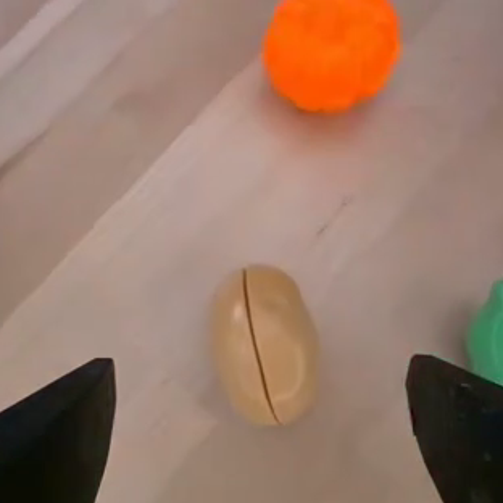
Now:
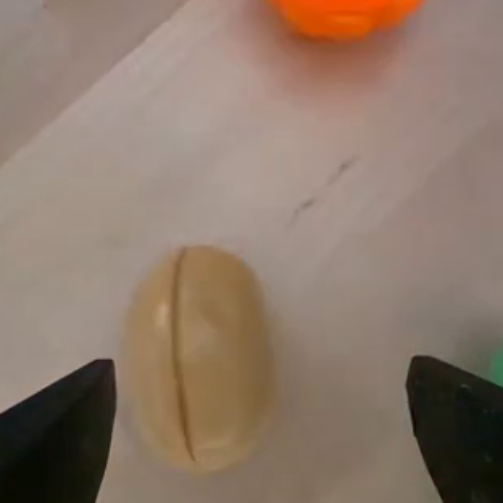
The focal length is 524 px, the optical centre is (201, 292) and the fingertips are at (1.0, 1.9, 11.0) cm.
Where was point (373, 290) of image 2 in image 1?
[379, 285]
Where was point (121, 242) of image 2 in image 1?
[192, 270]
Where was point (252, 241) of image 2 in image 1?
[286, 259]
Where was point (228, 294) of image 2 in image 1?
[281, 295]
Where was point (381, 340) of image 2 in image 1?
[390, 319]
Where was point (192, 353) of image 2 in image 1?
[263, 337]
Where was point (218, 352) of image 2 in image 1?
[281, 334]
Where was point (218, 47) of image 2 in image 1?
[242, 126]
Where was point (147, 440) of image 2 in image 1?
[236, 408]
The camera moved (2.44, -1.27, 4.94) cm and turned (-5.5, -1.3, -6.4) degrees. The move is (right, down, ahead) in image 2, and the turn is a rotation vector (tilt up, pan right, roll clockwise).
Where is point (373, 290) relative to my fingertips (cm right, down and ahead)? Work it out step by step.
Match in image 1: (379, 285)
Lens distortion: small
Without the rotation = (379, 285) rotated by (5.5, 1.3, 6.4) degrees = (396, 255)
Parallax in y = 255 - 290 = -35 px
Pixels from centre = 255 - 292 = -37 px
Depth = (focal length × move down - pixels from centre × move ahead) / parallax = (524 × (-1.27) - (-37) × 4.94) / (-35) = (-665.48 - (-182.78)) / (-35) = -482.7 / (-35) = 13.8 cm
Right of the camera = (x - centre x) × depth / focal length = (373 - 201) × 13.8 / 524 = 4.5 cm
Down from the camera = (y - centre y) × depth / focal length = (290 - 292) × 13.8 / 524 = -0.1 cm
From the fingertips = (right, down, depth) - fingertips = (4.5, -0.1, 13.8) - (1.0, 1.9, 11.0) = (3.5, -2.0, 2.8) cm
Is that point where the fingertips would close? no
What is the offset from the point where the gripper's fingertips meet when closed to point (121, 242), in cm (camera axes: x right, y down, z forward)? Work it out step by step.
Match in image 1: (192, 270)
Lens distortion: small
Without the rotation = (192, 270) rotated by (5.5, 1.3, 6.4) degrees = (209, 219)
Parallax in x = 209 - 121 = 88 px
Pixels from centre = 209 - 201 = 8 px
Depth = (focal length × move right - pixels from centre × move ahead) / parallax = (524 × 2.44 - 8 × 4.94) / 88 = (1278.56 - 39.52) / 88 = 1239.04 / 88 = 14.1 cm
Right of the camera = (x - centre x) × depth / focal length = (121 - 201) × 14.1 / 524 = -2.2 cm
Down from the camera = (y - centre y) × depth / focal length = (242 - 292) × 14.1 / 524 = -1.3 cm
From the fingertips = (right, down, depth) - fingertips = (-2.2, -1.3, 14.1) - (1.0, 1.9, 11.0) = (-3.2, -3.2, 3.1) cm
Is that point where the fingertips would close? no
